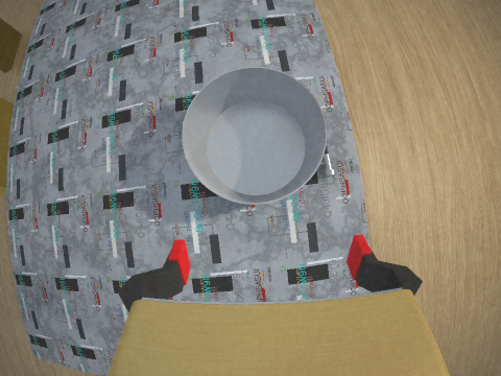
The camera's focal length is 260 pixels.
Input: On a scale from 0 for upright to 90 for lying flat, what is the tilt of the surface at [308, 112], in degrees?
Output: 9°.
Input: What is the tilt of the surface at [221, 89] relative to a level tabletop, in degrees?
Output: 83°.
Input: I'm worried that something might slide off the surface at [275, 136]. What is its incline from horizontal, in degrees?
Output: 0°.
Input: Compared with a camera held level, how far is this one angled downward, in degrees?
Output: 84°.
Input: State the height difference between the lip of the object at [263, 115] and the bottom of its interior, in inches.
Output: 3 inches.
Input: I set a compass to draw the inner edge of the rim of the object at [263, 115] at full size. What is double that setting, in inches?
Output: 8 inches.
